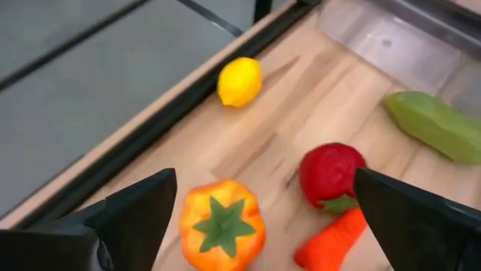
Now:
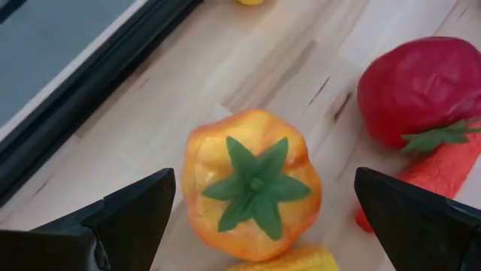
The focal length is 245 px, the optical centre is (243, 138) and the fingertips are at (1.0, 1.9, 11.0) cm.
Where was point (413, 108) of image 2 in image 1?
[325, 184]
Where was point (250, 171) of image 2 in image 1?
[221, 216]
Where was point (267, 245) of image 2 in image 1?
[228, 263]
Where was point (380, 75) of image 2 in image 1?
[310, 161]
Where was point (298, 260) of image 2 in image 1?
out of view
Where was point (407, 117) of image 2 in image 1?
[321, 190]
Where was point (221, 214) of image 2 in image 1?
[201, 241]
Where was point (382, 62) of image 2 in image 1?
[311, 154]
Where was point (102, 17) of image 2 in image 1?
[136, 107]
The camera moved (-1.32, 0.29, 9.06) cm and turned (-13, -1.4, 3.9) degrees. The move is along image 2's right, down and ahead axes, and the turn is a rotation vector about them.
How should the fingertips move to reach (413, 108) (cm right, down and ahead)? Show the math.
Same point in image 1: (325, 184)
Lens distortion: small
With the camera's turn undone = (325, 184) rotated by (13, 1.4, -3.9) degrees = (332, 122)
Parallax in x = 332 - 413 = -81 px
Pixels from centre = 332 - 243 = 89 px
Depth = (focal length × move right - pixels from centre × move ahead) / parallax = (245 × (-1.32) - 89 × 9.06) / (-81) = (-323.4 - 806.34) / (-81) = -1129.74 / (-81) = 13.9 cm
Right of the camera ≈ 9.8 cm
Down from the camera ≈ -1.7 cm
Offset = (right, down, depth) - fingertips = (9.8, -1.7, 13.9) - (1.0, 1.9, 11.0) = (8.8, -3.6, 2.9) cm
Is that point where the fingertips would close? no
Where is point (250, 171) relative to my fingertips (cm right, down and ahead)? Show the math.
Same point in image 1: (221, 216)
Lens distortion: small
With the camera's turn undone = (221, 216) rotated by (13, 1.4, -3.9) degrees = (231, 159)
Parallax in x = 231 - 250 = -19 px
Pixels from centre = 231 - 243 = -12 px
Depth = (focal length × move right - pixels from centre × move ahead) / parallax = (245 × (-1.32) - (-12) × 9.06) / (-19) = (-323.4 - (-108.72)) / (-19) = -214.68 / (-19) = 11.3 cm
Right of the camera = (x - centre x) × depth / focal length = (250 - 243) × 11.3 / 245 = 0.3 cm
Down from the camera = (y - centre y) × depth / focal length = (171 - 138) × 11.3 / 245 = 1.5 cm
Offset = (right, down, depth) - fingertips = (0.3, 1.5, 11.3) - (1.0, 1.9, 11.0) = (-0.7, -0.4, 0.3) cm
Is that point where the fingertips would close? yes
